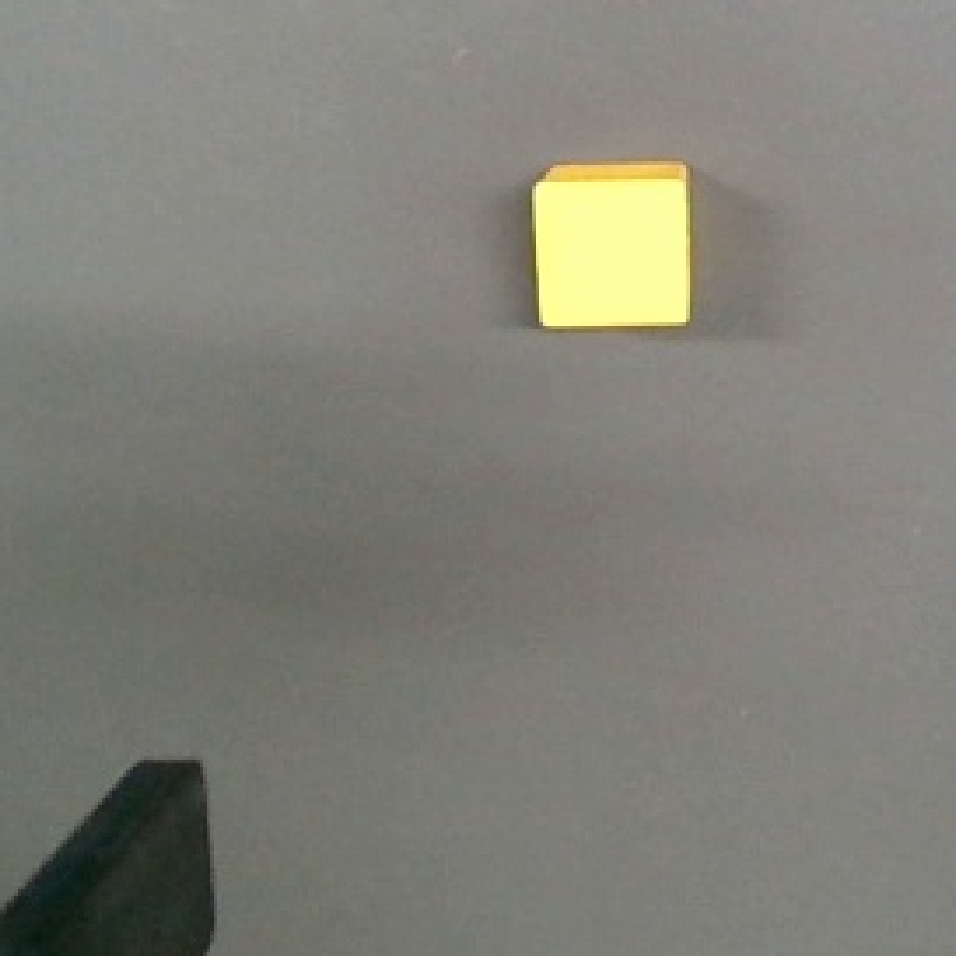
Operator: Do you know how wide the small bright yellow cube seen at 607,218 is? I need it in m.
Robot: ~0.048 m.
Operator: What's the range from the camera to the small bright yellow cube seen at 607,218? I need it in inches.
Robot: ~17.2 in.
